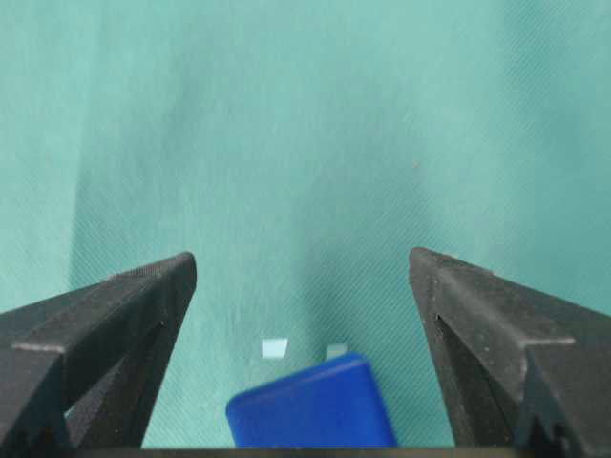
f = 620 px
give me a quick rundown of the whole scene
A teal-green, fabric-like surface fills most of the view. Two dark parts come in from the lower left and lower right, with a blue block between them that's cut off by the bottom edge. Two small pale patches sit just above the block.
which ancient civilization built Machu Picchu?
the Inca
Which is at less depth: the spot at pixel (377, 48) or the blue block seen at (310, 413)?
blue block seen at (310, 413)
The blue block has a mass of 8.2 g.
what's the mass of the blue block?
8.2 g
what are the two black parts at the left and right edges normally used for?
gripping and holding objects
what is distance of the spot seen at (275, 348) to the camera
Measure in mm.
210
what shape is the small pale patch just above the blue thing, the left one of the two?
roughly square
